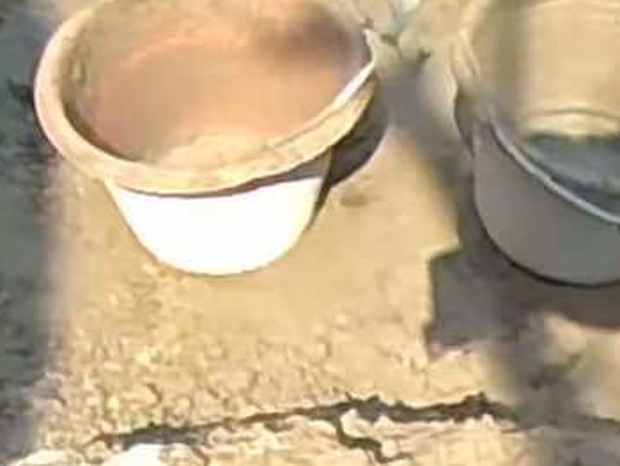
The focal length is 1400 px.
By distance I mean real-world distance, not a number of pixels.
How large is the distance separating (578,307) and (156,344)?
0.416 meters

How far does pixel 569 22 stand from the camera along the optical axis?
4.428 ft

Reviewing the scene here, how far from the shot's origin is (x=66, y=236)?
1515 millimetres

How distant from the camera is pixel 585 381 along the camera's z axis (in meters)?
1.254

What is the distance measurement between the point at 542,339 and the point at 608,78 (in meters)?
0.267

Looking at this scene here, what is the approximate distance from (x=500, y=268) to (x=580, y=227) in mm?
92

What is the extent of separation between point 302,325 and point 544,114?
32.7cm

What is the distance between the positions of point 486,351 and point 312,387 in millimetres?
166

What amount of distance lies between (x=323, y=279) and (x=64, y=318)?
0.264 meters

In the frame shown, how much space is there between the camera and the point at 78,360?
1367 mm

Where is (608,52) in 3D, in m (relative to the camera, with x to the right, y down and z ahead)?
(0.291, -0.176, 1.353)

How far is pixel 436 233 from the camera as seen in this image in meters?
1.385

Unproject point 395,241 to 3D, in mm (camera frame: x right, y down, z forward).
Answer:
(86, 9, 1401)

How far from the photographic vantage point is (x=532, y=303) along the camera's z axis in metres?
1.373

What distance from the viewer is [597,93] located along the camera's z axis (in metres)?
1.382

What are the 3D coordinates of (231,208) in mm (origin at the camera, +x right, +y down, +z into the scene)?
(-79, -25, 1421)

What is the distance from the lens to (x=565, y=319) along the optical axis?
1.308 metres

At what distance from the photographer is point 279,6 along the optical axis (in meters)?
1.438
